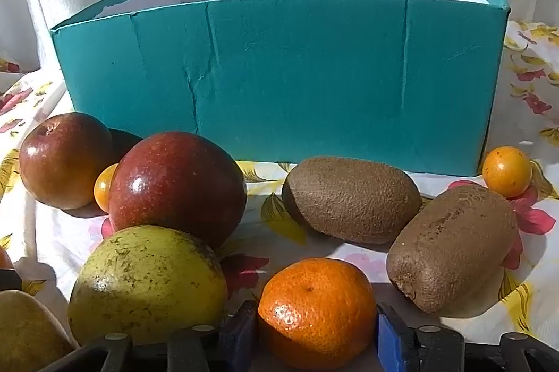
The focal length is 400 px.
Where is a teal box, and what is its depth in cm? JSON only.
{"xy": [287, 58], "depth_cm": 19.5}
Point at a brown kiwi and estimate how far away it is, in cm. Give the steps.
Location: (361, 201)
Edge pixels: (283, 186), (416, 212)
Span in pixels = √((416 - 283)² + (212 - 186)²) = 136 px
True span ≈ 6.4 cm
Distance from the camera = focal length × true span / span in pixels = 400 × 6.4 / 136 = 18.8 cm
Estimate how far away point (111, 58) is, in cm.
20.5
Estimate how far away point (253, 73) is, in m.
0.203
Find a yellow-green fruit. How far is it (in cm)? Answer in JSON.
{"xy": [151, 280], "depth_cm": 12.2}
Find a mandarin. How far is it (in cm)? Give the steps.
Location: (316, 307)
Edge pixels: (259, 314), (377, 314)
Span in pixels = 377 - 259 = 118 px
True span ≈ 3.8 cm
Distance from the camera = focal length × true span / span in pixels = 400 × 3.8 / 118 = 12.9 cm
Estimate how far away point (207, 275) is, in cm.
13.7
